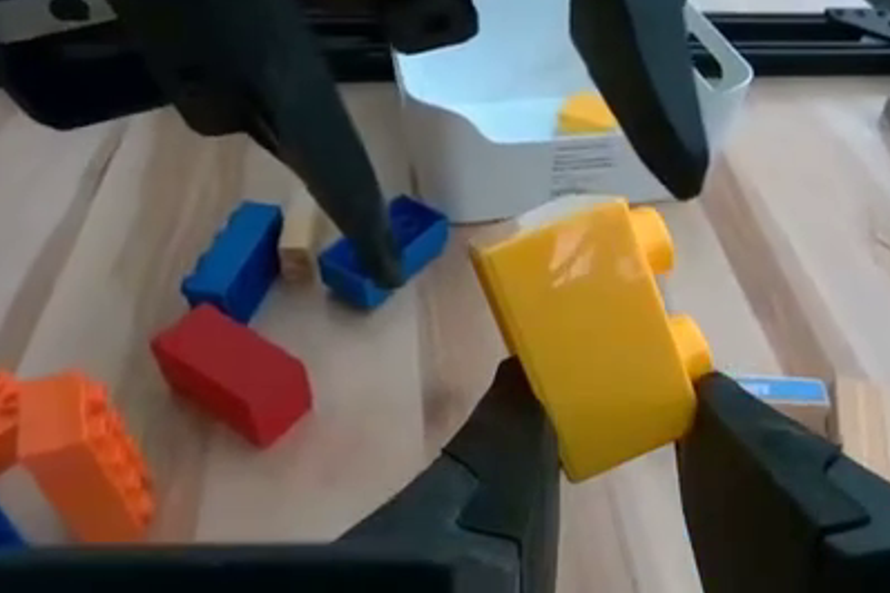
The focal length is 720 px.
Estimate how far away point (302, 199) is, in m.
0.380
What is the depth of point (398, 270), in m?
0.114
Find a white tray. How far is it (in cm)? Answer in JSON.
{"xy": [498, 141], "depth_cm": 37.9}
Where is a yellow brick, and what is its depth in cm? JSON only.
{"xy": [585, 331], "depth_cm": 8.9}
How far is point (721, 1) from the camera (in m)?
0.654
